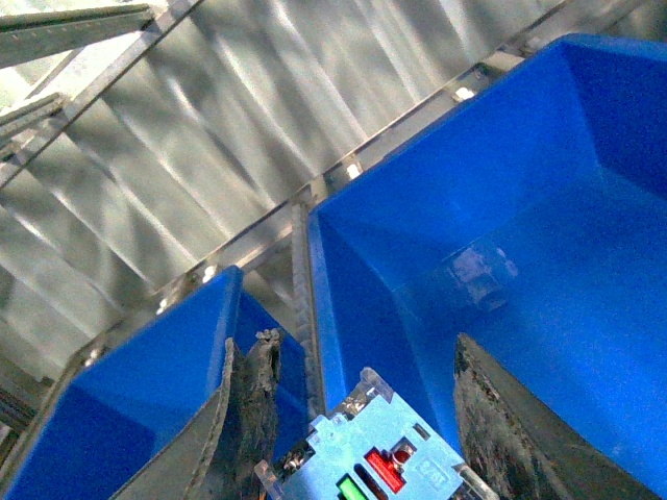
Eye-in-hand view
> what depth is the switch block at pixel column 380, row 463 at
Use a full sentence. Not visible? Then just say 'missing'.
From the viewpoint of this photo, the switch block at pixel column 380, row 463 is 79 millimetres away.
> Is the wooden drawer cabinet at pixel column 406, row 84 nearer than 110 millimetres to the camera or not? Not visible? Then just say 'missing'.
missing
